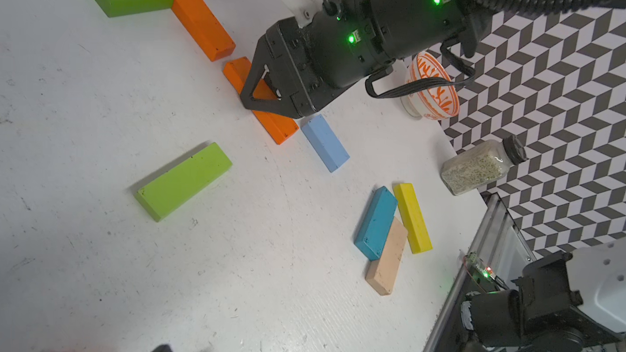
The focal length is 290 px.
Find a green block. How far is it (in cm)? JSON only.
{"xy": [175, 186], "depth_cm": 22.7}
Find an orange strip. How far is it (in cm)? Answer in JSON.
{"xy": [196, 17], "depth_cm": 29.0}
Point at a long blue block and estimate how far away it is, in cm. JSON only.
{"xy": [370, 241], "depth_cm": 32.9}
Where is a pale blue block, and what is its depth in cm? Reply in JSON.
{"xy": [317, 131], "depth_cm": 34.1}
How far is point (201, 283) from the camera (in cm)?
22.3
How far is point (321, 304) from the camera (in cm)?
27.9
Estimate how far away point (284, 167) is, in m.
0.31
